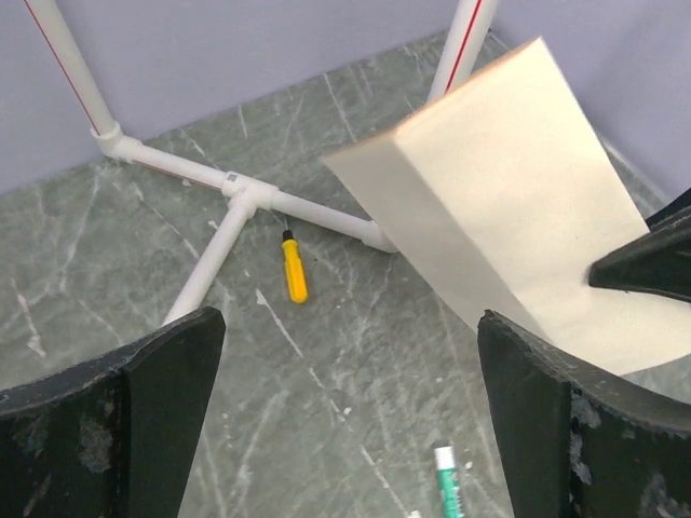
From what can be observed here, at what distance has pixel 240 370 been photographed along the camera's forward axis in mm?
515

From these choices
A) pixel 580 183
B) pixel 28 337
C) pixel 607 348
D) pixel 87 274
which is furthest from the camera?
pixel 87 274

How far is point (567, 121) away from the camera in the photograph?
16.6 cm

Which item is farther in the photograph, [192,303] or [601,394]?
[192,303]

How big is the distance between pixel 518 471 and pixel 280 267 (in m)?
0.488

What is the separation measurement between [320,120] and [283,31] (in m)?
0.128

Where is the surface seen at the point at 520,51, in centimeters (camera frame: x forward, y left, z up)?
(15.1, -5.8, 6.9)

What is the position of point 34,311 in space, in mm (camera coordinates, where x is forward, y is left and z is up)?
(523, 341, -57)

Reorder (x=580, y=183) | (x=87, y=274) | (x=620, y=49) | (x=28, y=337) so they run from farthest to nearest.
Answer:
(x=620, y=49) > (x=87, y=274) > (x=28, y=337) > (x=580, y=183)

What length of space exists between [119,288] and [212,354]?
459 millimetres

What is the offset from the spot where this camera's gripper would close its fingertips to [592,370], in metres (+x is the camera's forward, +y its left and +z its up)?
(-0.056, -0.050, -0.005)

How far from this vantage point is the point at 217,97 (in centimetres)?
67.1

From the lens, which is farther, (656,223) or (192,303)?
(192,303)

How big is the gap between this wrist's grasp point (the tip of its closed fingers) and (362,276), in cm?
43.6

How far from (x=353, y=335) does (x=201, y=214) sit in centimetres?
24.8

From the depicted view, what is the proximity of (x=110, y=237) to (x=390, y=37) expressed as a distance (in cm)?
53.7

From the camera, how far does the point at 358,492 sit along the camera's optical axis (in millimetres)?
470

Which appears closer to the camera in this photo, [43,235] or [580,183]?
[580,183]

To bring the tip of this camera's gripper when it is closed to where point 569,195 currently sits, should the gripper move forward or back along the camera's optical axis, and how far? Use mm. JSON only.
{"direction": "forward", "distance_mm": 38}

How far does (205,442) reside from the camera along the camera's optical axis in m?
0.478

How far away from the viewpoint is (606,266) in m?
0.201

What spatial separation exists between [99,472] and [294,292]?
0.458 meters

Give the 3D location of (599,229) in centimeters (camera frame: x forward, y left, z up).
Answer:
(19.7, -11.1, 1.3)

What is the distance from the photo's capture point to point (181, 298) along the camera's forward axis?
1.709 feet

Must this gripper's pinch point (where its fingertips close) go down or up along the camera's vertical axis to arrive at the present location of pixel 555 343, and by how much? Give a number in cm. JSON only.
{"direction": "down", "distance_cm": 2.5}

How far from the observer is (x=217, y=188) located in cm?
60.1

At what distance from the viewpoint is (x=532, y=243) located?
203 mm
